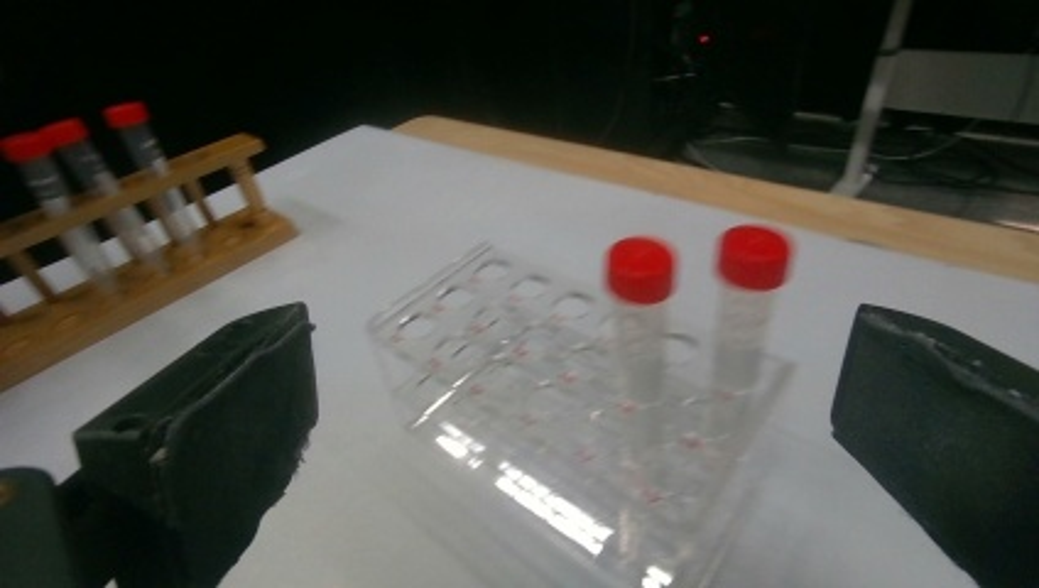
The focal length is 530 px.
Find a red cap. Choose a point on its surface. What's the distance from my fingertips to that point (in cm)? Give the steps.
Where the fingertips would meet: pixel (561, 324), depth ≈ 11.2 cm
Red cap: pixel (640, 258), depth ≈ 15.4 cm
Ahead = object depth - fingertip depth = 15.4 - 11.2 = 4.2 cm
Right of the fingertips ≈ 2.6 cm
Down from the fingertips ≈ -1.7 cm
Total distance = sqrt(ahead^2 + right^2 + down^2) = sqrt(4.2^2 + 2.6^2 + (-1.7)^2) = 5.2 cm
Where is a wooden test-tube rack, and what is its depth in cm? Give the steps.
Position in the image: (77, 314)
Edge pixels: (98, 200), (154, 312)
Size in pixels = sqrt((154 - 98)^2 + (312 - 200)^2) = 125 px
True size ≈ 8.5 cm
Depth = focal length * true size / size in pixels = 530 * 8.5 / 125 = 36.0 cm
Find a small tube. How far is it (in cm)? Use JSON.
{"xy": [28, 150], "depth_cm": 31.4}
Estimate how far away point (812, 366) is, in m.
0.277
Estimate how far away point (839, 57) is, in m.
1.820
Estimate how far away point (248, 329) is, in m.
0.075
